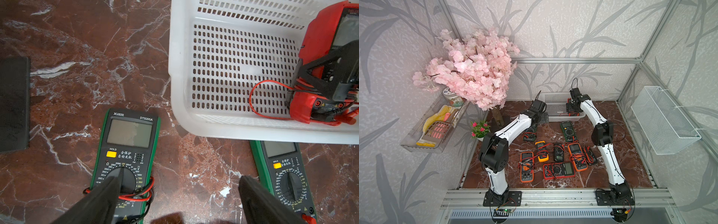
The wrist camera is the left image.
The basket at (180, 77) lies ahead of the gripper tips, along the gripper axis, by 7.6 cm.
